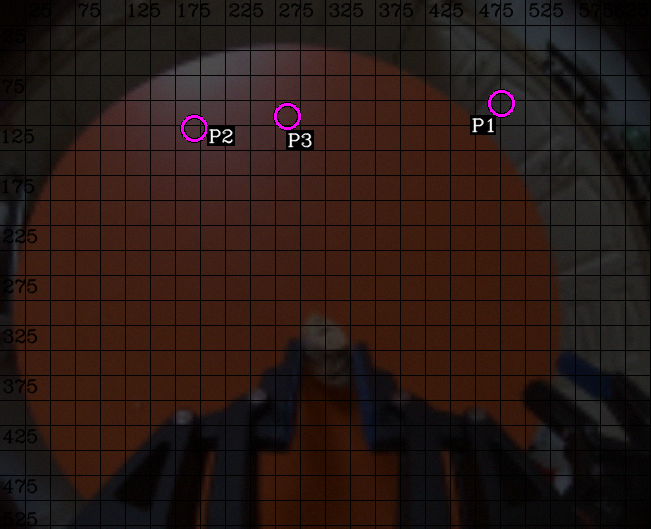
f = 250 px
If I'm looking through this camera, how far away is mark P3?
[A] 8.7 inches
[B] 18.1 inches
[A]
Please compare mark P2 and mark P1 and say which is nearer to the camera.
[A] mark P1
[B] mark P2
[B]
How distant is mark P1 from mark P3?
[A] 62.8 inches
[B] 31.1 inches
[B]
